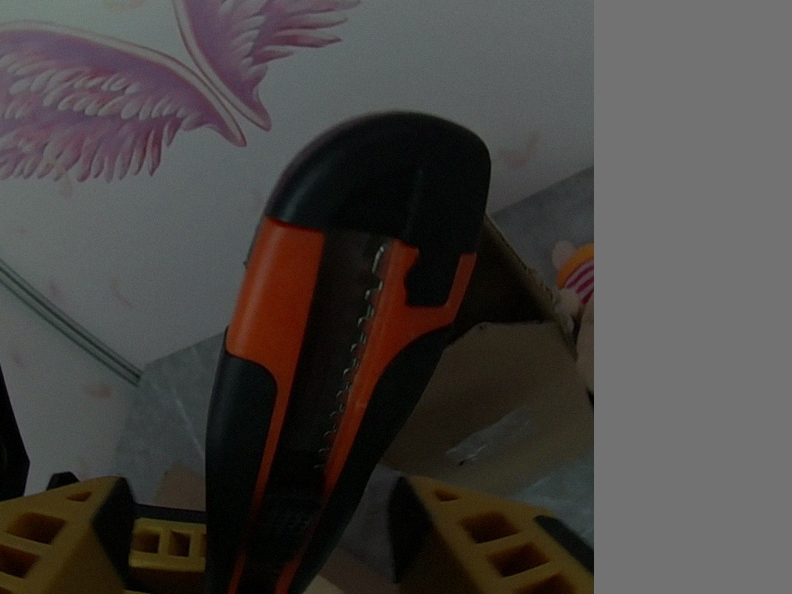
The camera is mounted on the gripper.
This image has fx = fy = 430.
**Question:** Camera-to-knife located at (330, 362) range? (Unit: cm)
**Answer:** 7.7 centimetres, roughly.

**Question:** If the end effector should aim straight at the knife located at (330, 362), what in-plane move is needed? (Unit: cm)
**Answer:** Translate 1.1 centimetres to the right and 3.7 centimetres up.

